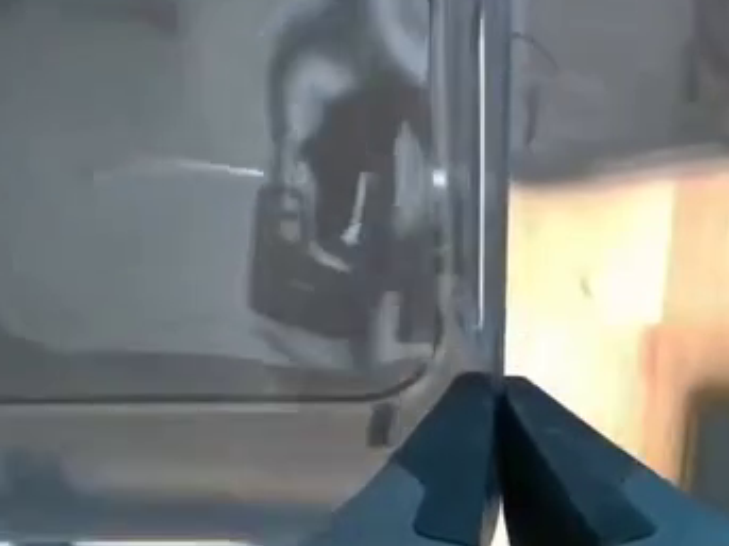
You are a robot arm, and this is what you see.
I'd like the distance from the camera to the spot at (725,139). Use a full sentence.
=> The spot at (725,139) is at a depth of 29.9 cm.
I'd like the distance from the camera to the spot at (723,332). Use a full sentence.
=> The spot at (723,332) is at a depth of 31.7 cm.
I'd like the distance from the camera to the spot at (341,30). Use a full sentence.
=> The spot at (341,30) is at a depth of 17.3 cm.
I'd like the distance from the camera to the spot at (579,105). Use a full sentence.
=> The spot at (579,105) is at a depth of 30.4 cm.
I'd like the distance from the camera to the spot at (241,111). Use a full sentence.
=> The spot at (241,111) is at a depth of 17.9 cm.
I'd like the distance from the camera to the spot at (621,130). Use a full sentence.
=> The spot at (621,130) is at a depth of 30.4 cm.
